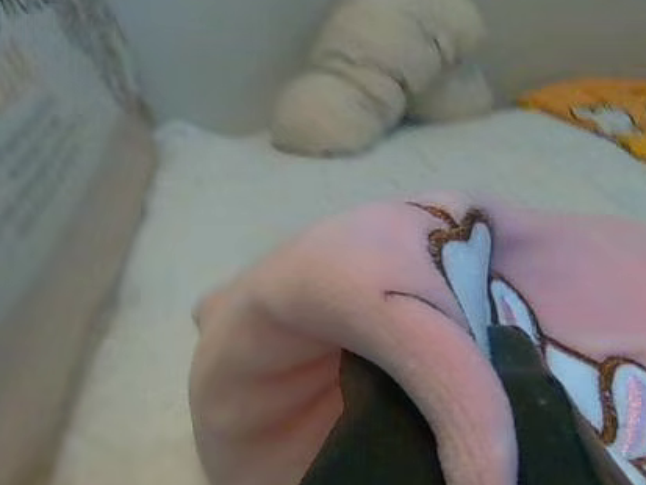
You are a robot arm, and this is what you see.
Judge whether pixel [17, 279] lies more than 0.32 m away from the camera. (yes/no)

Yes.

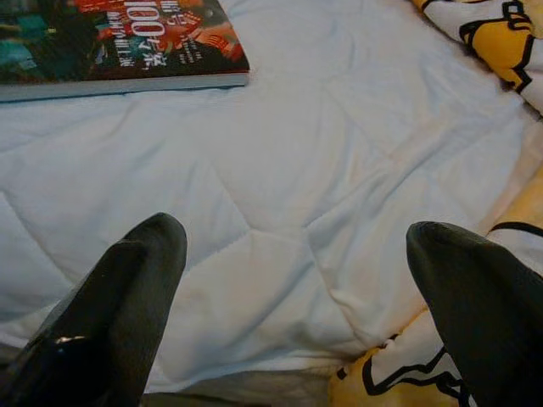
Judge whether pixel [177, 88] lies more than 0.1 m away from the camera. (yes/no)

Yes.

